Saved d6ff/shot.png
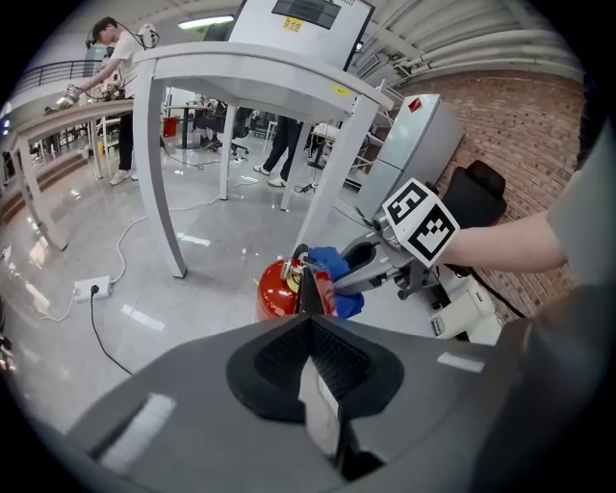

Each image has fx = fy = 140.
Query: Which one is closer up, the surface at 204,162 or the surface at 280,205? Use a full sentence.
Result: The surface at 204,162 and the surface at 280,205 differ in depth, and the closer of them is the surface at 280,205.
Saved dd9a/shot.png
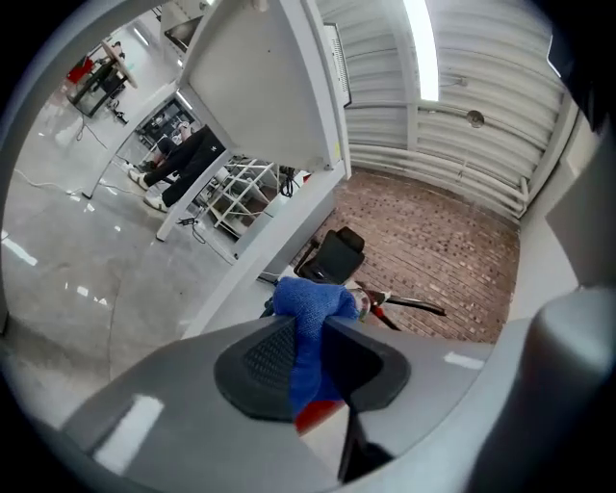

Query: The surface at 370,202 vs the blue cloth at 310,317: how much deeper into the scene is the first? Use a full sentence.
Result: Along the optical axis, the surface at 370,202 is offset behind the blue cloth at 310,317 by 191.6 centimeters.
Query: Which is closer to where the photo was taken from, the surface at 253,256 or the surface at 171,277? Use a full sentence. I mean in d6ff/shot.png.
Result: Looking at the surface at 253,256 and the surface at 171,277, the camera sits closer to the surface at 171,277.
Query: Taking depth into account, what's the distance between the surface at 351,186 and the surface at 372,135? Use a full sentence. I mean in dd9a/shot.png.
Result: A string stretched from the surface at 351,186 to the surface at 372,135 would measure 109.0 centimeters.
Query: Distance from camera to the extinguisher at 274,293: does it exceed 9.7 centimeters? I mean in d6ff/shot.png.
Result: Yes
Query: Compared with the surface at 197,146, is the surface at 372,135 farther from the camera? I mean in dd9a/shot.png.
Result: Yes
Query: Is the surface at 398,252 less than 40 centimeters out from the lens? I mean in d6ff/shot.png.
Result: Yes
